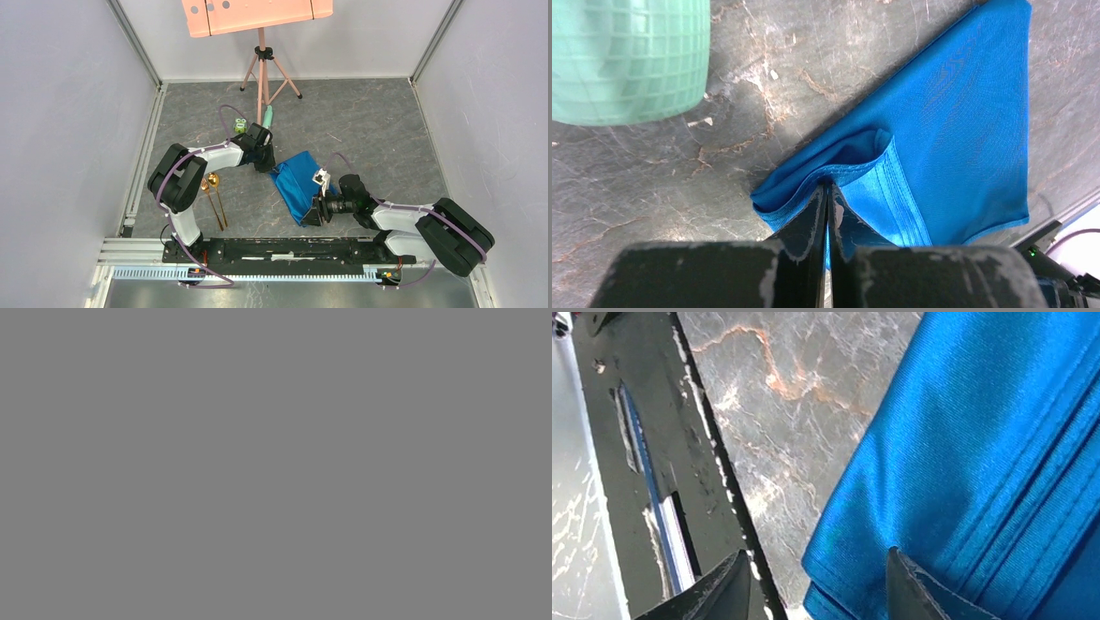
Align with the napkin seen at 1066,443: left or right?
Options: left | right
-> right
In this image, how far are the gripper's fingertips from the black base rail seen at 681,464?
Options: 37.9 centimetres | 8.8 centimetres | 14.3 centimetres | 23.3 centimetres
-> 14.3 centimetres
What distance separates the napkin seen at 1066,443 from the camera?
Options: 2.6 centimetres | 12.5 centimetres | 5.7 centimetres
-> 12.5 centimetres
